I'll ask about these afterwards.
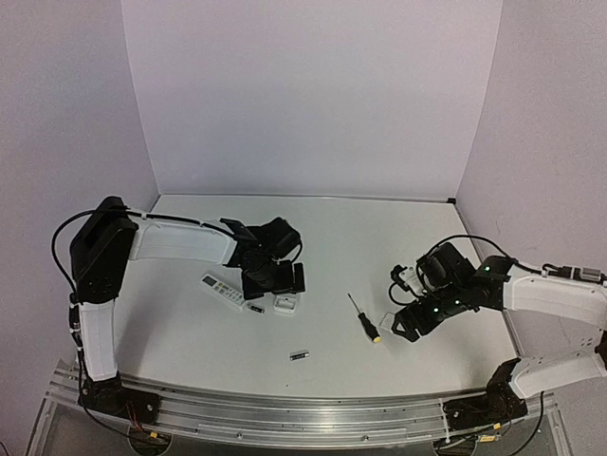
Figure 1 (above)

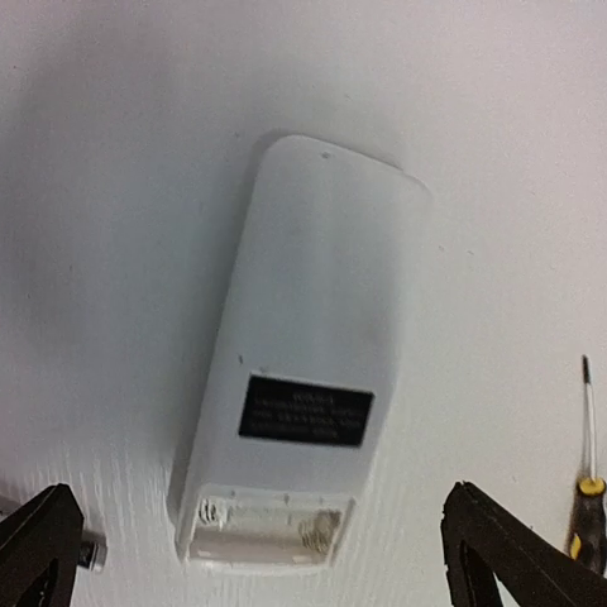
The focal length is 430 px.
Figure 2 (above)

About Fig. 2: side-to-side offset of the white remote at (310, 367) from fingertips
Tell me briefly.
Approximately 14 mm right.

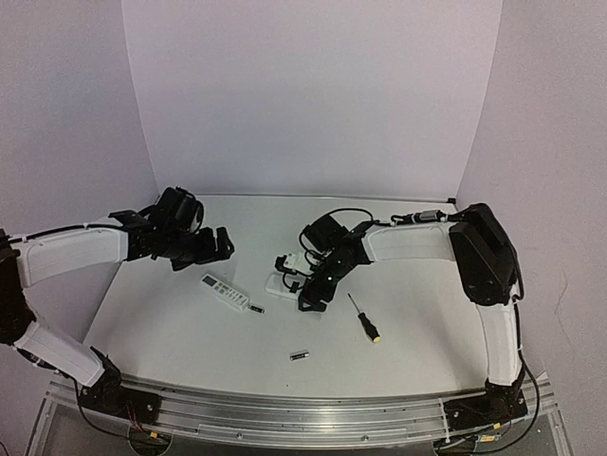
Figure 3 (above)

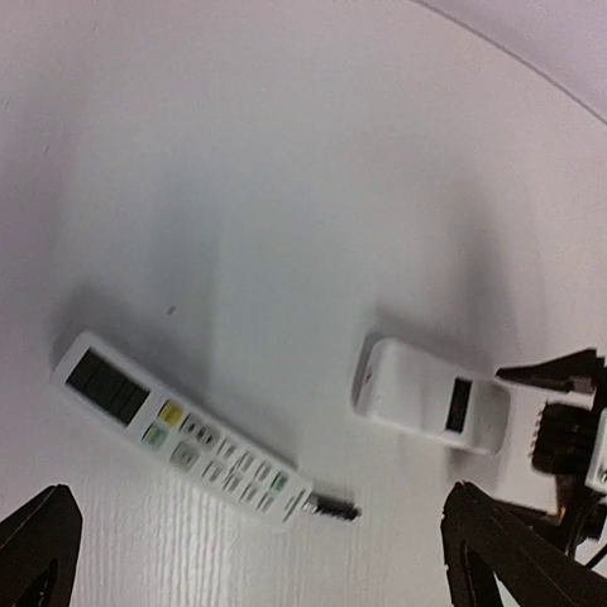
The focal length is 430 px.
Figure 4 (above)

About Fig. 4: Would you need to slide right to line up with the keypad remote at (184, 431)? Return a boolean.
False

